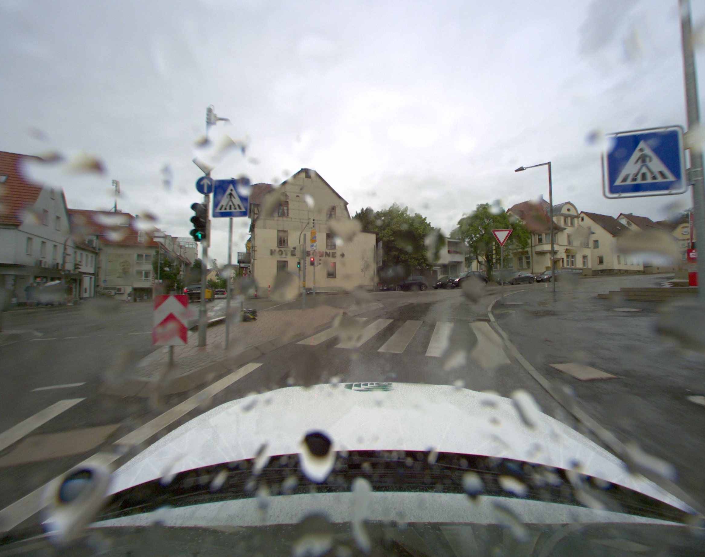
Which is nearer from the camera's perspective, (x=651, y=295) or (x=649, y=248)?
(x=651, y=295)

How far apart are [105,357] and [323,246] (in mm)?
27453

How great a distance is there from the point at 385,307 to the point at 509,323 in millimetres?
5661

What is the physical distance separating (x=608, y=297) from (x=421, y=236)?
85.6 ft

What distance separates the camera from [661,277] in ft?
91.3

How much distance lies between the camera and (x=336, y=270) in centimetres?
3169

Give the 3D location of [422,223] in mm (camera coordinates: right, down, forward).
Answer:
(8521, -6519, 35121)

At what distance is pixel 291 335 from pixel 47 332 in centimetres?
713

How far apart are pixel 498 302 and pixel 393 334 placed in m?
7.77

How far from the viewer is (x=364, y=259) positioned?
3291 cm

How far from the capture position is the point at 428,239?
35861mm

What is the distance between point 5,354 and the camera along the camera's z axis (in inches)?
242

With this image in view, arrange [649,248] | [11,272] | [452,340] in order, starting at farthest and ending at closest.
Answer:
[649,248]
[11,272]
[452,340]

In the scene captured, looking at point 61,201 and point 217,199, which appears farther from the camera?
point 61,201

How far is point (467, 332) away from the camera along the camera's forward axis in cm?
740

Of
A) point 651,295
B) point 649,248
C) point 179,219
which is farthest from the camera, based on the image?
point 649,248

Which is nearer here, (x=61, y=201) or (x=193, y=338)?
(x=193, y=338)

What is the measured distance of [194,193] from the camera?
5549 mm

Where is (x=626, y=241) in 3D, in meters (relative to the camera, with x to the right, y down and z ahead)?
(51.01, -6.84, 52.61)

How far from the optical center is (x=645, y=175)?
11.3 feet

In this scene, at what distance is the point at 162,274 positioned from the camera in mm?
48998

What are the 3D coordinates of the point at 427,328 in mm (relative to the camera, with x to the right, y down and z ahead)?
(2055, 1331, 7974)

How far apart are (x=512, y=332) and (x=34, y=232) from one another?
3367 cm
